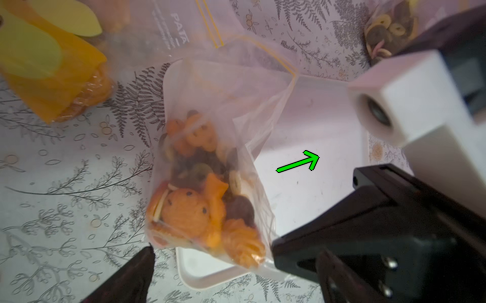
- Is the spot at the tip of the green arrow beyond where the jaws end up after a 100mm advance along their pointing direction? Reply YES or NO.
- YES.
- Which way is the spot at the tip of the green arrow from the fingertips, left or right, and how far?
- Right 139mm.
